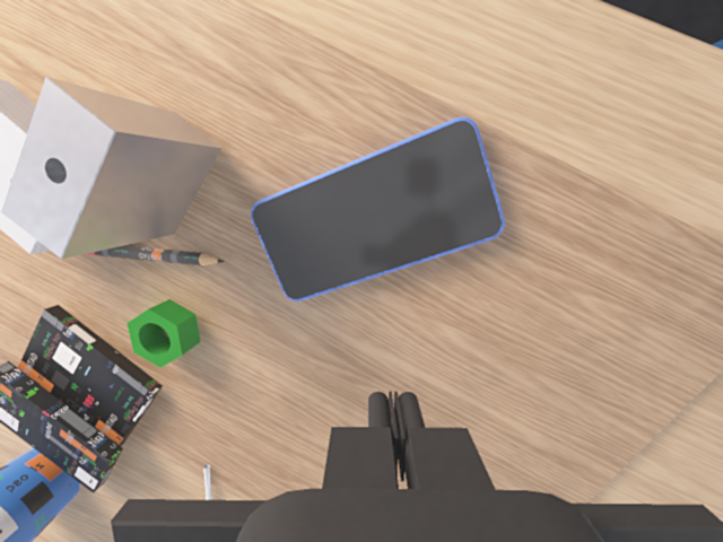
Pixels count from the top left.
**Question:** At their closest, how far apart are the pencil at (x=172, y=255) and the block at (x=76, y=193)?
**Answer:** 0.4 in

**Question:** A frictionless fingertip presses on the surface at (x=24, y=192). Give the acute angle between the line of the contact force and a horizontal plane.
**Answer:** 90 degrees

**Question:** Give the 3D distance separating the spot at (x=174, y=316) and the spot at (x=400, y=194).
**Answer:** 6.8 in

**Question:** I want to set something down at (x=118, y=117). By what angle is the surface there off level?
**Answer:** 90 degrees

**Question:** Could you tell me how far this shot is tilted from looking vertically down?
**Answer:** 18 degrees

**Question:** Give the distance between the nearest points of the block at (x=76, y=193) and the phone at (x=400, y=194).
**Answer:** 1.5 in

